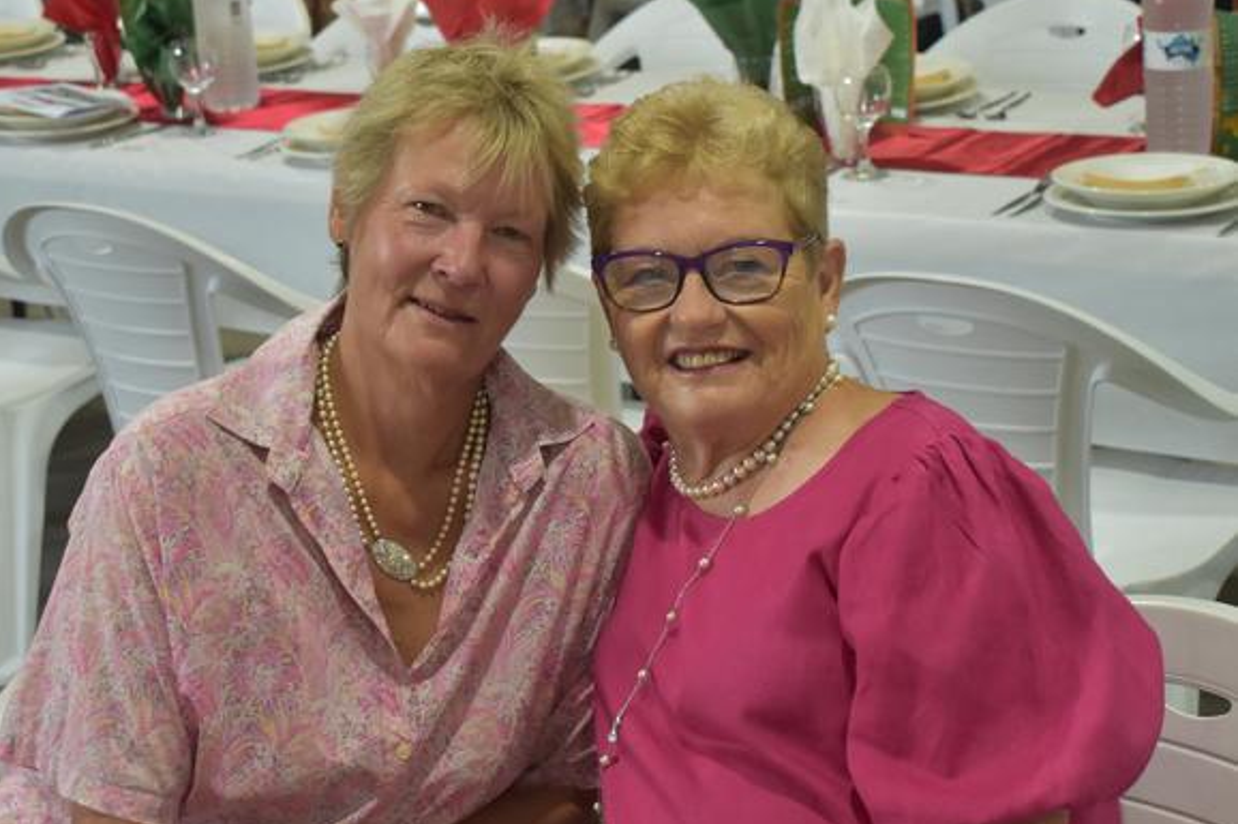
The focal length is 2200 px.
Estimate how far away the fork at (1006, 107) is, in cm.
390.1
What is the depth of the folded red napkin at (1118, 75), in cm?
368.9
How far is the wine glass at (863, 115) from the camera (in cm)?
348.8
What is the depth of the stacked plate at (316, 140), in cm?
386.3
